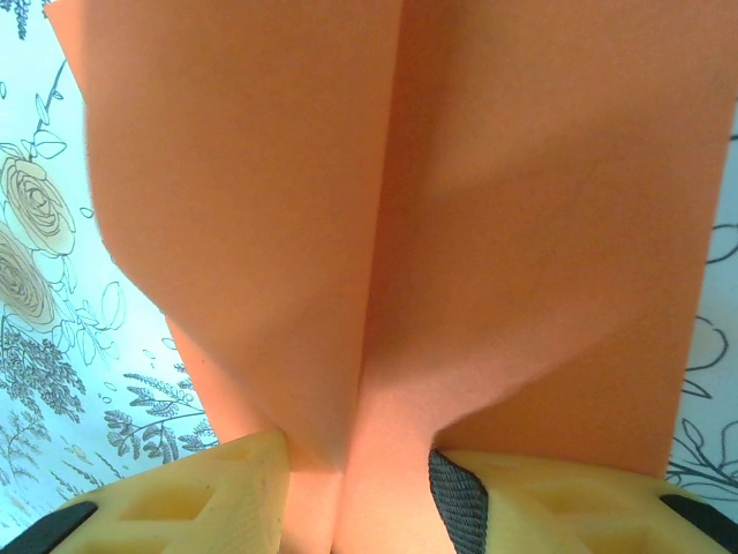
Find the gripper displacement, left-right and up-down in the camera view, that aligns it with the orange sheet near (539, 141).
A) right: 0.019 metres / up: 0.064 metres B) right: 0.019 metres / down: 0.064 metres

A

